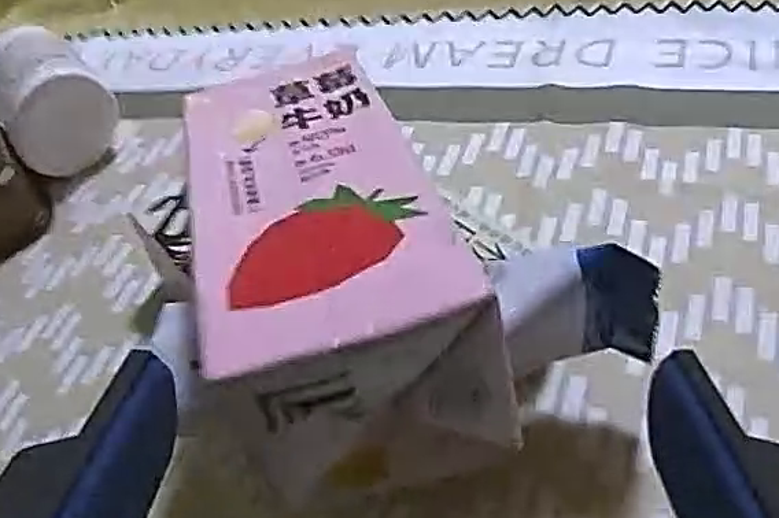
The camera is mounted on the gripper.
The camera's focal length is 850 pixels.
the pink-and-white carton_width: 49 mm.
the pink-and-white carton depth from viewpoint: 132 mm.
